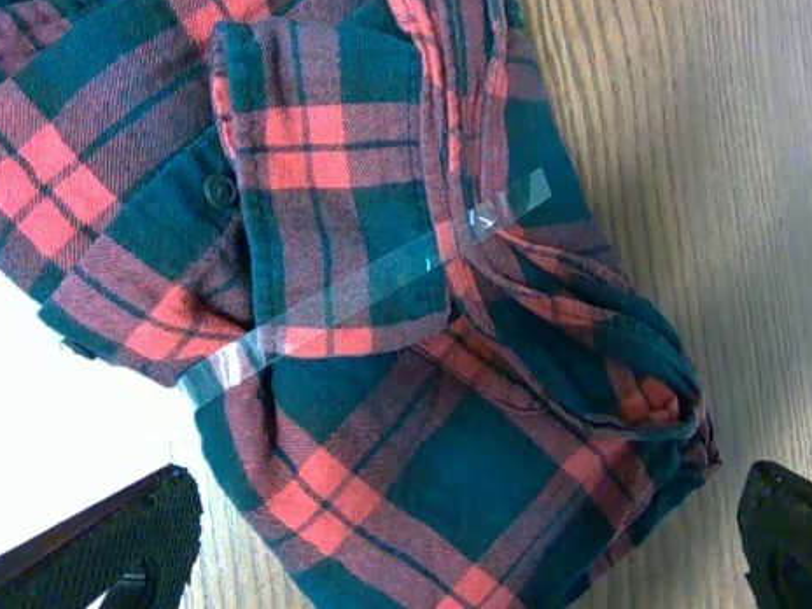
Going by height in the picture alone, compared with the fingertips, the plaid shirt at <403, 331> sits higher.
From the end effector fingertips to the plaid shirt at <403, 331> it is 10 cm.
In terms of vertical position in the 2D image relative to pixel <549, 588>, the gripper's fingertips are further up.
